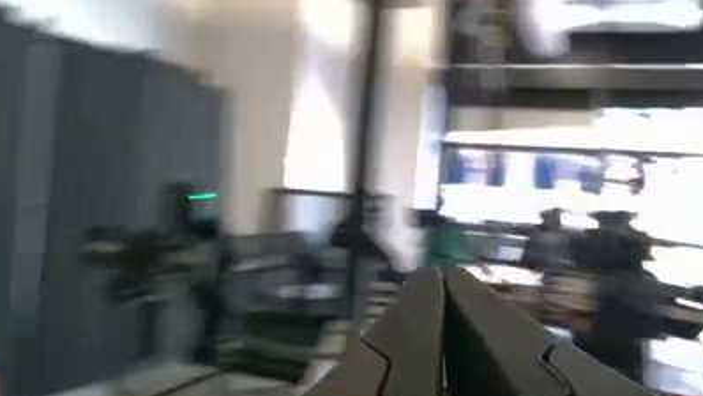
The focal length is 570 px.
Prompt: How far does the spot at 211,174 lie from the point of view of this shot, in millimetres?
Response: 3357

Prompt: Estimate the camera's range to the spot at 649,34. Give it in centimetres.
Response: 349.8

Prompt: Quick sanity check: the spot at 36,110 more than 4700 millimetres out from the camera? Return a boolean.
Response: false

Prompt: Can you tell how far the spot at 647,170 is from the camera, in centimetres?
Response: 351.8

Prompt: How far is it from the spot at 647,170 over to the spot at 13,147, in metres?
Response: 3.398

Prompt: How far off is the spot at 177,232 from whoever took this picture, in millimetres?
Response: 819

